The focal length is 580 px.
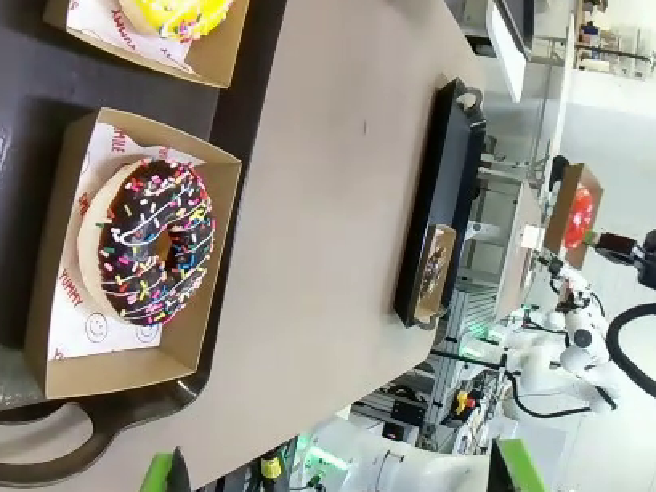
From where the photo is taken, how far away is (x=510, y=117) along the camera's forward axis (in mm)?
3753

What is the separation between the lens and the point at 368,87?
0.605 meters

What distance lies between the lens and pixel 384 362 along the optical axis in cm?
85.1

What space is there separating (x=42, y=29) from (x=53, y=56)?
0.016 metres

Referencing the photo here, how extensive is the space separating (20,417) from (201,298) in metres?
0.140

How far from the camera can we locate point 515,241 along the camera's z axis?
8.193 feet

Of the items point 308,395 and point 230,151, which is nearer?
point 230,151

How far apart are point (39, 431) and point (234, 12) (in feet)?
0.910

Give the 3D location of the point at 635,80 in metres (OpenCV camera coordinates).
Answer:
(2.469, -1.365, 4.111)

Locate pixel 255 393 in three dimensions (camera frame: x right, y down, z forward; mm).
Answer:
(-68, 137, 525)

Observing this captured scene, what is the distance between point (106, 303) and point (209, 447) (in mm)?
225

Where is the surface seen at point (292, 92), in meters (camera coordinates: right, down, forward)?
(-0.030, -0.129, 0.476)

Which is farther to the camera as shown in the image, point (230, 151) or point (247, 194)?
point (247, 194)

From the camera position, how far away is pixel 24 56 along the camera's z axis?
0.795 feet

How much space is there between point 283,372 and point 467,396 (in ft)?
7.505

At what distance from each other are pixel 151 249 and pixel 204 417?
0.207 metres

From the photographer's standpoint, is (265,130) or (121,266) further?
(265,130)

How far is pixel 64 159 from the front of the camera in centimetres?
26.7

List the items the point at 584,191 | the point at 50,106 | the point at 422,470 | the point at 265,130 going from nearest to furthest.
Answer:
1. the point at 50,106
2. the point at 265,130
3. the point at 584,191
4. the point at 422,470

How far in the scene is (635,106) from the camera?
4123 mm

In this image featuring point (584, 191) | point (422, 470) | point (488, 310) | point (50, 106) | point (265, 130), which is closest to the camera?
point (50, 106)

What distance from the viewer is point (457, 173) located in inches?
39.59

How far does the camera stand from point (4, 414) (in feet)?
0.877
